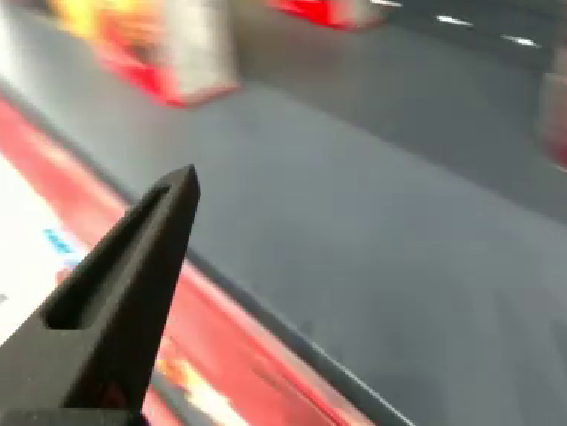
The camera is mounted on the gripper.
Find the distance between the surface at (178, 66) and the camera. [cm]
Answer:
32.1 centimeters, roughly.
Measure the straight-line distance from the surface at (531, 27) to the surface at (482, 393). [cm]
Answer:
It comes to 28.5 centimeters.
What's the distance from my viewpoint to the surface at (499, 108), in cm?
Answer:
That's 31.1 centimeters.
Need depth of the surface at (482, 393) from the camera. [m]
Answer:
Approximately 0.177 meters.
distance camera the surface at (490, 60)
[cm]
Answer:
That's 36.2 centimeters.
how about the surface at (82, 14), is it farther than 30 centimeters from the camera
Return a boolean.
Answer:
True
